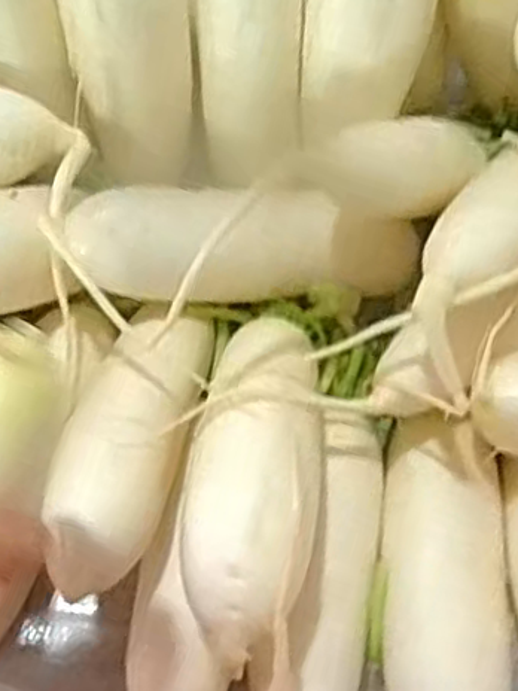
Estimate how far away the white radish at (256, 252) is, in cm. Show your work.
Edges: (66, 240), (420, 252)
True size ≈ 18.3 cm
Size in pixels = √((420 − 66)² + (252 − 240)²) = 354 px
Focal length ≈ 920 px
Distance = focal length × true size / size in pixels = 920 × 18.3 / 354 = 47.6 cm
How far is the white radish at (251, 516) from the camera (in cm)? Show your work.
Edges: (274, 317), (228, 674)
True size ≈ 16.5 cm
Size in pixels = √((274 − 228)² + (674 − 317)²) = 360 px
Distance = focal length × true size / size in pixels = 920 × 16.5 / 360 = 42.2 cm
